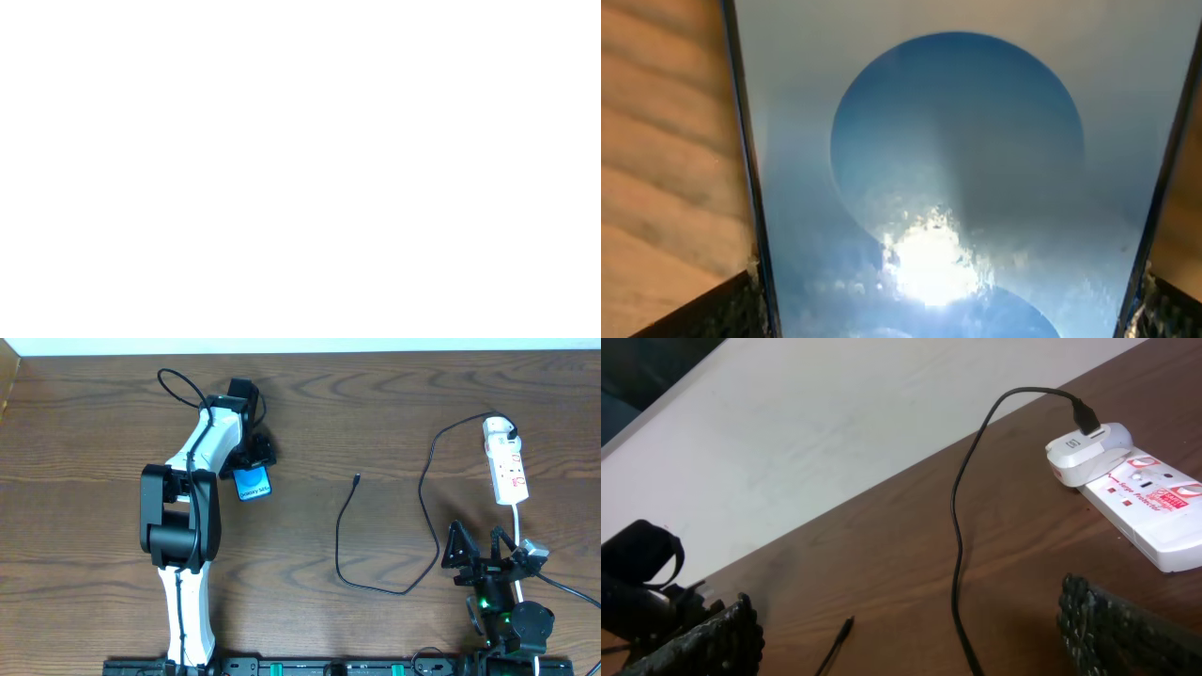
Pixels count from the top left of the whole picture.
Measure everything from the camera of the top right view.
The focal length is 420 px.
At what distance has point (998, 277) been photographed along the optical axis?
0.275ft

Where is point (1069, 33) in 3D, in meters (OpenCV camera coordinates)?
(0.027, -0.021, 0.063)

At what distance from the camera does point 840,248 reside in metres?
0.085

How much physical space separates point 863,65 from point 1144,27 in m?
0.045

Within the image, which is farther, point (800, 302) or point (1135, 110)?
point (800, 302)

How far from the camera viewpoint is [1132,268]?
0.082 metres

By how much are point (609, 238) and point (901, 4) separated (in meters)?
0.082

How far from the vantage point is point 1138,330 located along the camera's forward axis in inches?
3.42

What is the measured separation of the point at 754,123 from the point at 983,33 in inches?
1.68

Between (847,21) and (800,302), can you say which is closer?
(847,21)

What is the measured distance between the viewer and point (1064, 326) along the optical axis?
0.088m

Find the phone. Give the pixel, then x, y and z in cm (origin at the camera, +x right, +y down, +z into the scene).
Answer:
(959, 145), at (1.0, -0.4, 7.3)

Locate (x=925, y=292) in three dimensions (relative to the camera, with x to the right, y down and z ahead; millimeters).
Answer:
(5, 25, 87)

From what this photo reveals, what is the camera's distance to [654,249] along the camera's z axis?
0.099 metres

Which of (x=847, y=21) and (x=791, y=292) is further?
(x=791, y=292)

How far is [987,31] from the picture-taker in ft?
0.211

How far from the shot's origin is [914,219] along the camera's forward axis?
8.0cm

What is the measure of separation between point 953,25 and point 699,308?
6.5cm
